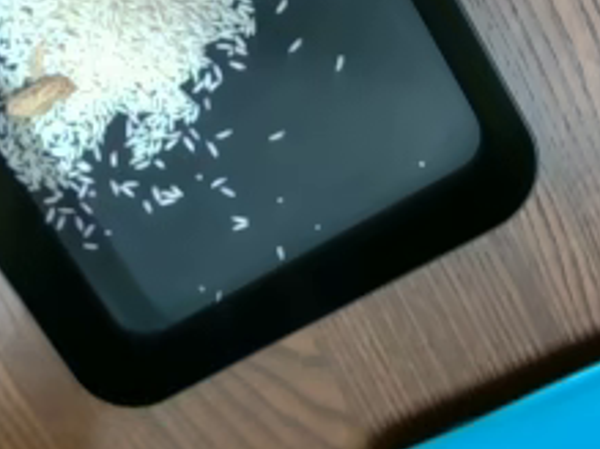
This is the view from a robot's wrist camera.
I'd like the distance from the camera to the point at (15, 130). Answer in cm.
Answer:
33.9 cm
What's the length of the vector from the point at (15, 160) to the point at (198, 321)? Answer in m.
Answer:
0.100 m
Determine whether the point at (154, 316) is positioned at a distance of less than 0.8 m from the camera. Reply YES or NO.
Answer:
YES
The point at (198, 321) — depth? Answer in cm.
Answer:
37.1 cm
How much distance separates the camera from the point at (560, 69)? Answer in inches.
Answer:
13.5 in
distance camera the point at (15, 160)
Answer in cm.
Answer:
34.3 cm
